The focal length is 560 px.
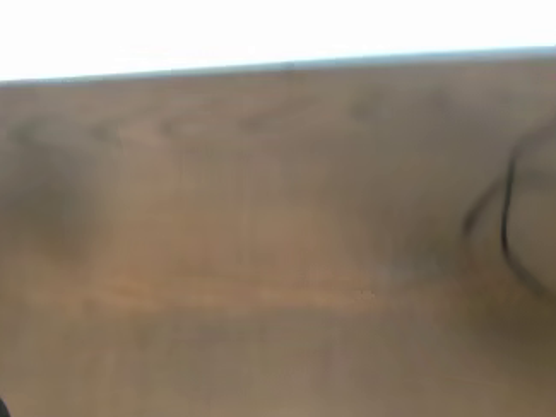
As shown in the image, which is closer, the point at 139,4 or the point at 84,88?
the point at 139,4

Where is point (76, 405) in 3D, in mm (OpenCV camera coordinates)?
(-194, 190, 520)

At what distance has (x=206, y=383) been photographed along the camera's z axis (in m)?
0.516

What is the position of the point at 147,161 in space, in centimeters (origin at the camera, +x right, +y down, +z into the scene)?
(-15.8, -5.6, 67.9)

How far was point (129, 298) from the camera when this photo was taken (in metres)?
0.577

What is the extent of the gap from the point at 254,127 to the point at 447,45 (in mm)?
262

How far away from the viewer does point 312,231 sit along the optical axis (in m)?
0.595

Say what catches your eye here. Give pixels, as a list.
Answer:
- black cord (507, 228)

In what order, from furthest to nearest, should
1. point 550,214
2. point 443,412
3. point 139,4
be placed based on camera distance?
point 139,4 > point 550,214 > point 443,412

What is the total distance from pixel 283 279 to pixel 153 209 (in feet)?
0.588

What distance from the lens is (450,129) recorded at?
64.6 centimetres

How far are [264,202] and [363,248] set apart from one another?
0.407 ft

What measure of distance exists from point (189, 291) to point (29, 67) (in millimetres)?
434

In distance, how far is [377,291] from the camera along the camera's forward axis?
54.7 centimetres

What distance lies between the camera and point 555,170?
1.962 ft

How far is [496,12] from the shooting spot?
0.659 m

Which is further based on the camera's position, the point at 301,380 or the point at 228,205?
the point at 228,205

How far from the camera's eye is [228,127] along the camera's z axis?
69.2 cm
